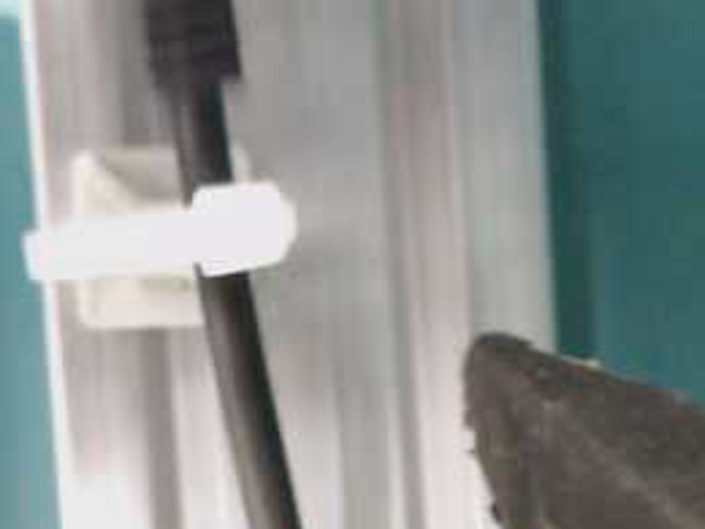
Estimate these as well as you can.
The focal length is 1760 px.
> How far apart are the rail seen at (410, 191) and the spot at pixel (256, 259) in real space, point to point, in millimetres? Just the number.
43
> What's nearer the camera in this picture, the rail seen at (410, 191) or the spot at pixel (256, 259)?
spot at pixel (256, 259)
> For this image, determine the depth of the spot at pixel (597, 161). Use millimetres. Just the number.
238
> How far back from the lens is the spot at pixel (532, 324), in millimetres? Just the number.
214
